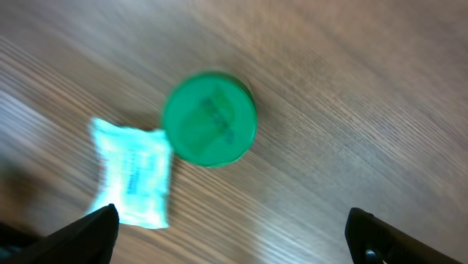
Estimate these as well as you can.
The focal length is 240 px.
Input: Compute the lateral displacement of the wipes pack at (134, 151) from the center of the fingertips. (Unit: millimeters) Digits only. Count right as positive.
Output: -94
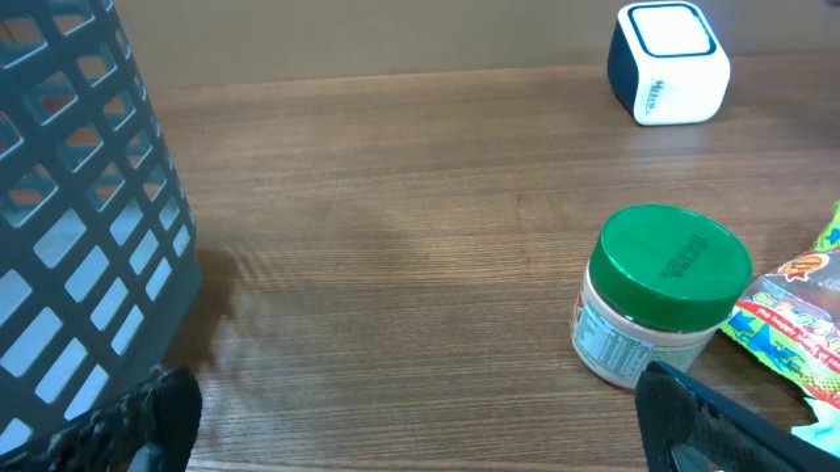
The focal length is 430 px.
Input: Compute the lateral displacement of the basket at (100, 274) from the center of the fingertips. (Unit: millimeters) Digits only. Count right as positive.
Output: -156
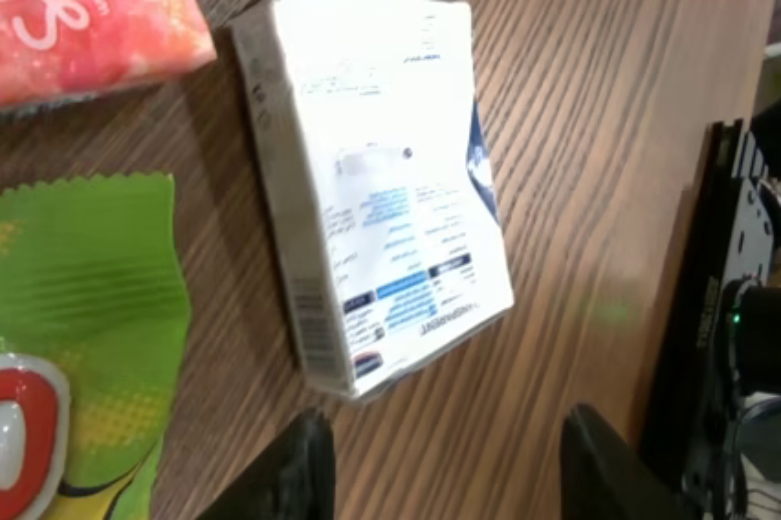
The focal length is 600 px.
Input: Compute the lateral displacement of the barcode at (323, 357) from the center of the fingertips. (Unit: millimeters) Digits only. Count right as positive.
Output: -36
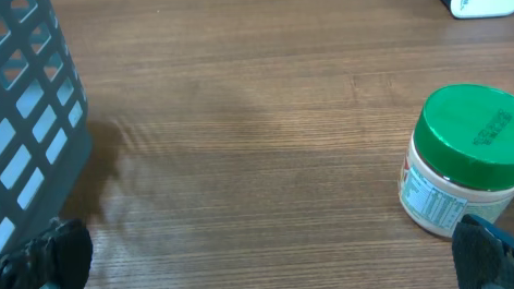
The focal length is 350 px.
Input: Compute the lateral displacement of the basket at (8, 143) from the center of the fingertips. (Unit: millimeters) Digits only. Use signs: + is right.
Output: -156
